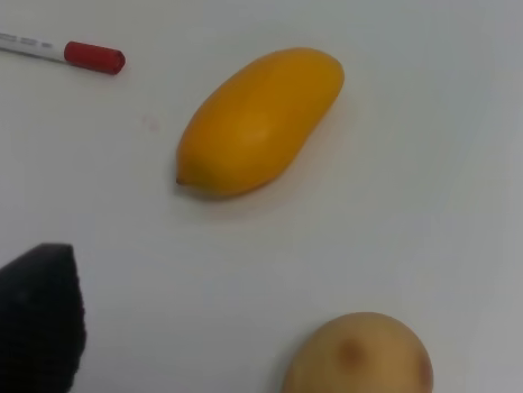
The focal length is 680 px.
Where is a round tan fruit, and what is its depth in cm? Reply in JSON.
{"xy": [363, 353], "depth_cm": 31.4}
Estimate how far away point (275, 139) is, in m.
0.396
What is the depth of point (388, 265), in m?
0.392
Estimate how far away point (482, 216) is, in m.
0.409
